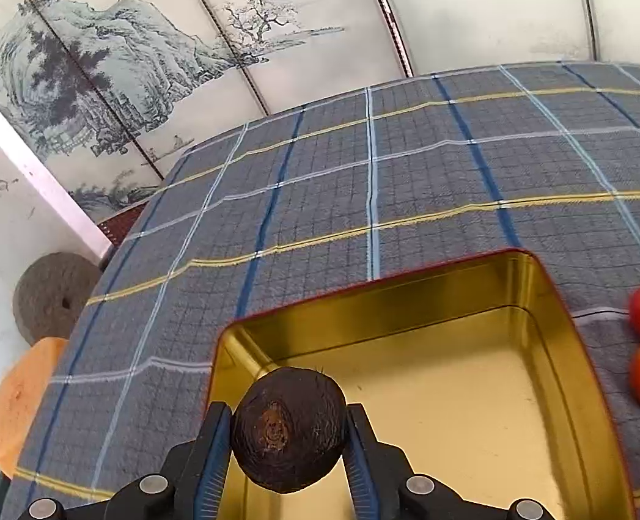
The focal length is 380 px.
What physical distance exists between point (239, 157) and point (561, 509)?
0.460 meters

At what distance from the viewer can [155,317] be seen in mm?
297

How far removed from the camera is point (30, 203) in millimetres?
1278

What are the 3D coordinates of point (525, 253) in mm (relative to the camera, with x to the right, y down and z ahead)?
(96, -6, 156)

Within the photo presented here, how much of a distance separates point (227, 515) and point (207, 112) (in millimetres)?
1198

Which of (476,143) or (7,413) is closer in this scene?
(476,143)

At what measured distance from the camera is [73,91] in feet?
3.382

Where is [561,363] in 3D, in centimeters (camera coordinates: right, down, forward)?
(11.0, 4.1, 13.9)

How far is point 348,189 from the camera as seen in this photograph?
317mm

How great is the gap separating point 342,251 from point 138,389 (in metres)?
0.180

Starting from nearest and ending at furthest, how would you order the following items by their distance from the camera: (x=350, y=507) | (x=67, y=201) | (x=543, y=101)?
1. (x=350, y=507)
2. (x=543, y=101)
3. (x=67, y=201)

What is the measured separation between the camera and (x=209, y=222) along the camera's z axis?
1.208 ft

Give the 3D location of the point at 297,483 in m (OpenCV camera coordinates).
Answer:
(-0.005, 0.061, 0.091)

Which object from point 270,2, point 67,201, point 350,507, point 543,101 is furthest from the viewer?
point 67,201

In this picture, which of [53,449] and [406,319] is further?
[53,449]

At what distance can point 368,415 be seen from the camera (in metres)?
0.181

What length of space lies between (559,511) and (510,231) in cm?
16.9

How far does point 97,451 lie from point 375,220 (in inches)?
10.98

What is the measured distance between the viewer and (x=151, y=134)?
119.5 centimetres

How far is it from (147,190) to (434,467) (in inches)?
59.12

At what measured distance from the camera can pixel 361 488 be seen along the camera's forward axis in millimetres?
78

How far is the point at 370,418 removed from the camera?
0.180m

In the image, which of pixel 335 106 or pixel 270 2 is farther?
pixel 270 2
